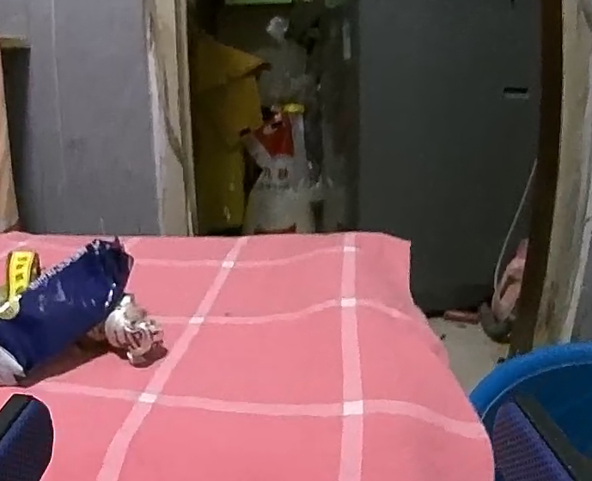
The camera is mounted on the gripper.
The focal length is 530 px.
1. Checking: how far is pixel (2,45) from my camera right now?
~658mm
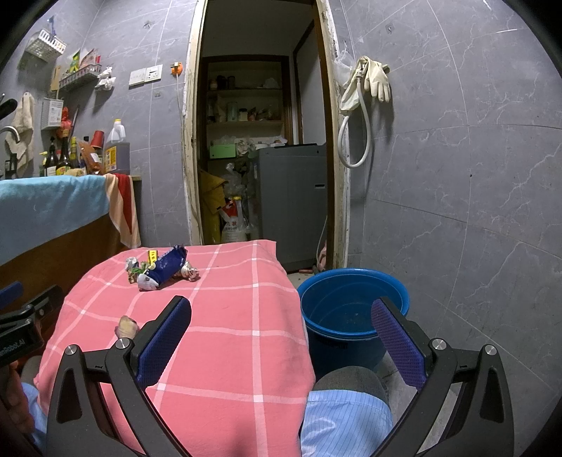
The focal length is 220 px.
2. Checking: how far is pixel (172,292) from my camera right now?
~339mm
